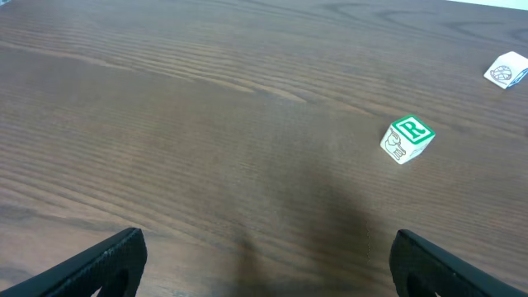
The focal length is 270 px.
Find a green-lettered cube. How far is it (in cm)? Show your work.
Position in the image: (408, 139)
Opposite edges: (390, 156), (421, 120)
Span in pixels = √((421 - 390)² + (156 - 120)²) = 48 px
Real span ≈ 4.3 cm
Depth = focal length · real span / span in pixels = 270 · 4.3 / 48 = 24.2 cm
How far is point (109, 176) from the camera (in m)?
0.24
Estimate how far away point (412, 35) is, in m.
0.41
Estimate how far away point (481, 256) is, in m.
0.20
